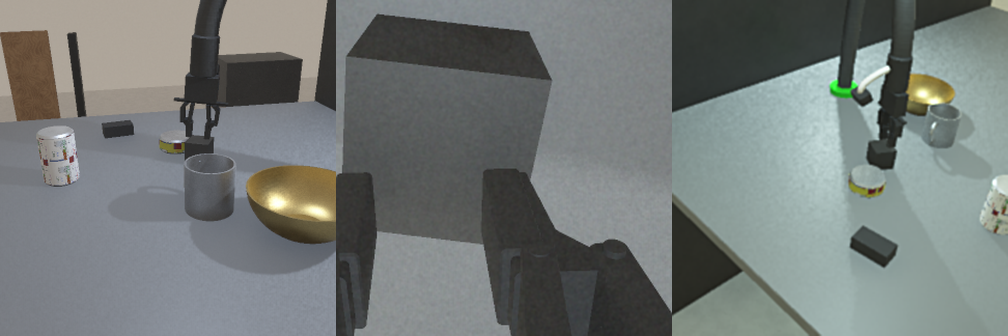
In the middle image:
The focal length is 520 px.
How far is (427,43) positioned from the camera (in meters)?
0.15

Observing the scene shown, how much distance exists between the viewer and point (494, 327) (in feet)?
0.81

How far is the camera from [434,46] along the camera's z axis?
14.9 centimetres

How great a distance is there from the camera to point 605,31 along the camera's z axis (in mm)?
186

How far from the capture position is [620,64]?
0.630ft

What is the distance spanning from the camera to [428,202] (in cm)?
15.1

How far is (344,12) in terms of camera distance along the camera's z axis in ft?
0.57

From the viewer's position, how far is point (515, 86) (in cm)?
13.6
